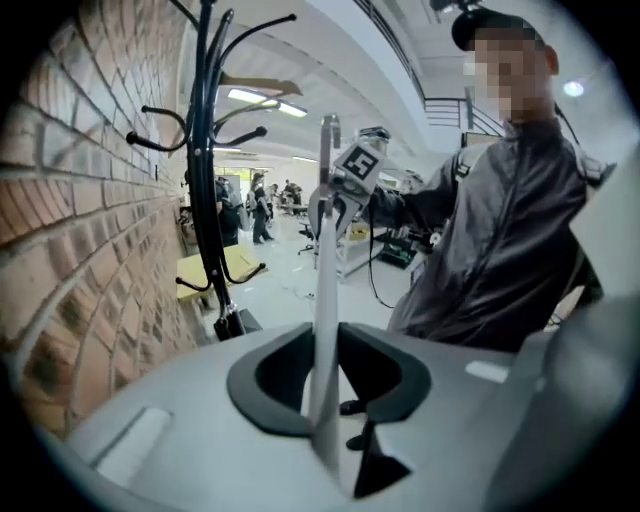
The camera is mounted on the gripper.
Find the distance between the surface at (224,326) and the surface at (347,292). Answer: That's roughly 6 ft.
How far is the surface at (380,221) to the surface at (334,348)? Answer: Looks like 1 ft.
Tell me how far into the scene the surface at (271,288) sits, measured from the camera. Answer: It's roughly 6 ft from the lens.
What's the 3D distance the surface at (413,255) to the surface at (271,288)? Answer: That's roughly 9 ft.
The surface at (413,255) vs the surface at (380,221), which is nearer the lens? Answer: The surface at (380,221).
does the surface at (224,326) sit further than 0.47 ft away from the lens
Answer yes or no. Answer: yes
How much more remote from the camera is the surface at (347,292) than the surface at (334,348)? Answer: Just about 6 ft.
